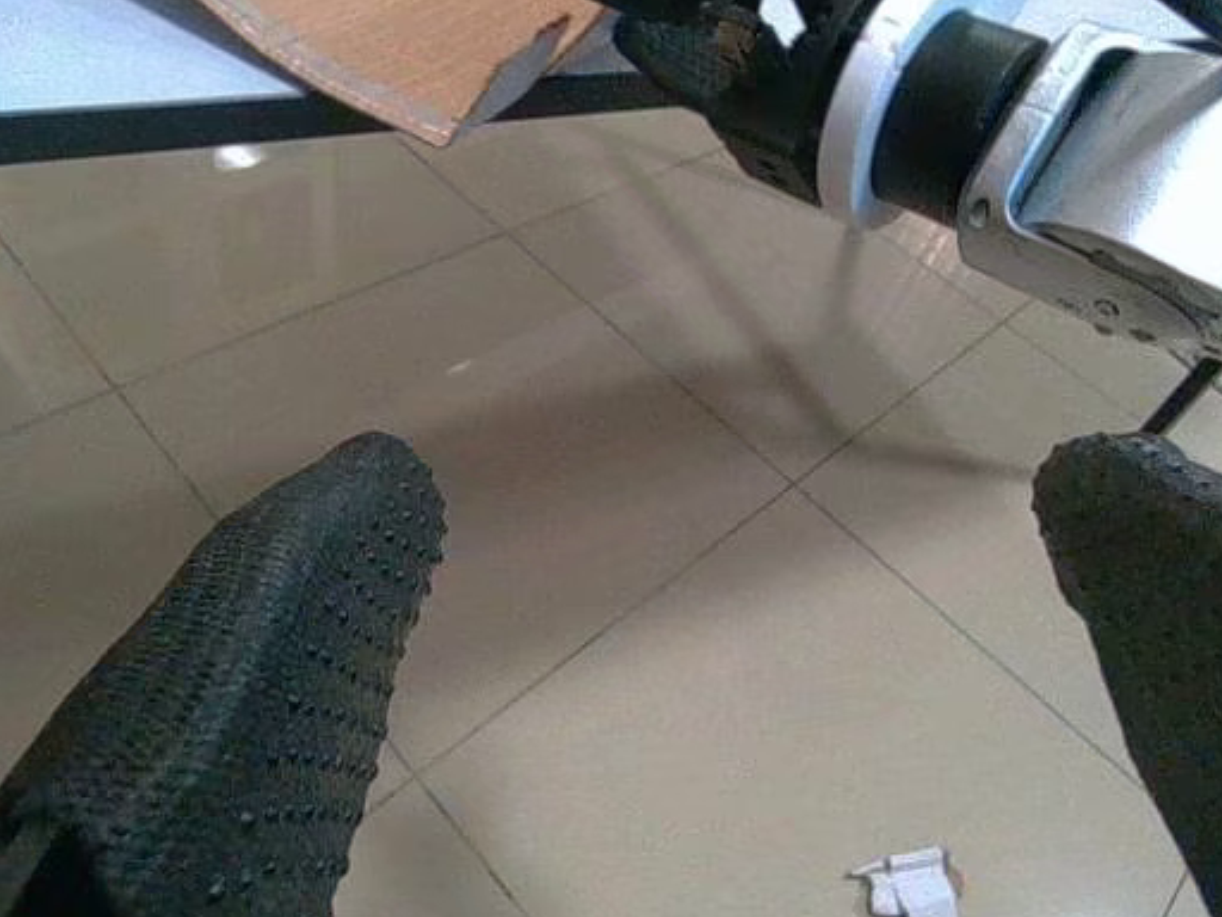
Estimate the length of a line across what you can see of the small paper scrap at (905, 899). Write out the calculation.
Physical size ≈ 7.5 cm
Opposite edges: (868, 907), (955, 890)
Size in the image = sqrt((955 - 868)^2 + (907 - 890)^2) = 89 px
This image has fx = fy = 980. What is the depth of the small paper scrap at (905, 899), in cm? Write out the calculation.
Depth = focal length * physical size / size in the image = 980 * 7.5 / 89 = 82.6 cm
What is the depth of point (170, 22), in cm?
27.8
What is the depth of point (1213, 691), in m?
0.074
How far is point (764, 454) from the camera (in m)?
1.033
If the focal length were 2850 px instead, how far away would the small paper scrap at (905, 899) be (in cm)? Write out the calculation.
Depth = focal length * physical size / size in the image = 2850 * 7.5 / 89 = 240.2 cm
